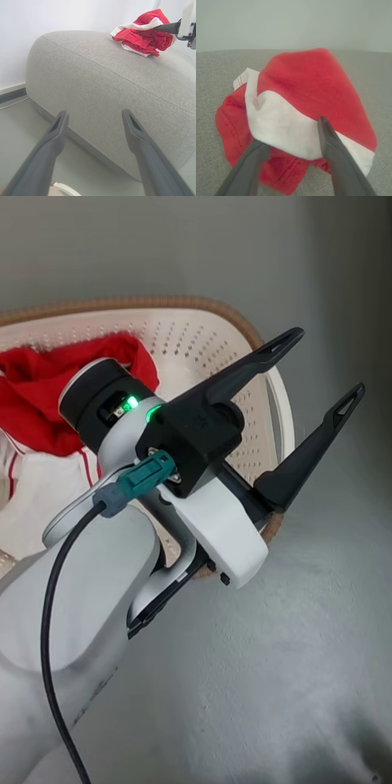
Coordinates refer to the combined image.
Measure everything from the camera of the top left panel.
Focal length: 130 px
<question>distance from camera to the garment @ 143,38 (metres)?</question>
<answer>0.372 m.</answer>
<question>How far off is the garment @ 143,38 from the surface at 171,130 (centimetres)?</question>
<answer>25.5 cm.</answer>
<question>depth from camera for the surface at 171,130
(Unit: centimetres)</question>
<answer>27.3 cm.</answer>
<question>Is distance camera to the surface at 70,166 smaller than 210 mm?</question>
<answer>No.</answer>
